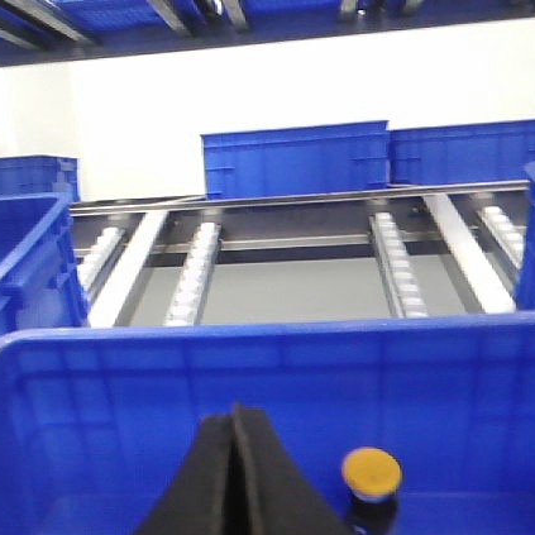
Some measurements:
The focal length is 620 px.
Question: Is the yellow button less than 2 cm wide?
Answer: no

Question: Compared with the yellow button, is the blue box at (339, 157) farther from the camera or closer to it?
Answer: farther

Question: If someone slid the yellow button over to the blue box at (339, 157), would it travel up or down in the frame?
Answer: up

Question: which way must the yellow button travel sideways to end up centred in the photo?
Answer: left

